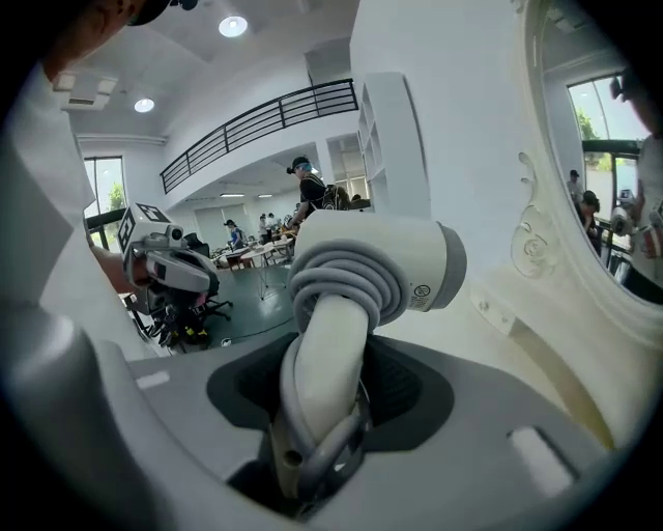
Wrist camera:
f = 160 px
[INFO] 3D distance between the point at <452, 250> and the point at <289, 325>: 1860 mm
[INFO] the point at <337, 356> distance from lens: 75 mm
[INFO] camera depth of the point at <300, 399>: 64 mm
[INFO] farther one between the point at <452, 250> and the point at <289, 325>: The point at <289, 325>
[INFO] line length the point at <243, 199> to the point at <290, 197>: 1487 mm
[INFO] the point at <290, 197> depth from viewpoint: 4229 mm
